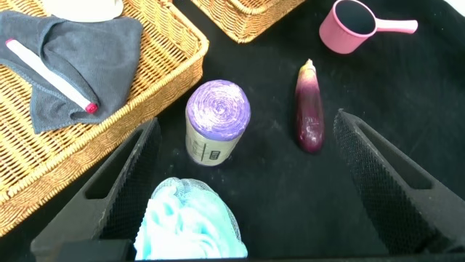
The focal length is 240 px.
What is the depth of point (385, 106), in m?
0.422
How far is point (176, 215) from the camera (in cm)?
20.8
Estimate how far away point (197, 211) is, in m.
0.214
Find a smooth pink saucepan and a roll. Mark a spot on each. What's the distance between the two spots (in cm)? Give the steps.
Smooth pink saucepan: pixel (351, 24), depth: about 43.3 cm
Roll: pixel (219, 105), depth: about 22.7 cm
Difference in the image plane: about 29.4 cm
Depth difference = 43.3 - 22.7 = 20.6 cm
Total distance = sqrt(difference in the image plane^2 + depth difference^2) = sqrt(29.4^2 + 20.6^2) = 35.9 cm
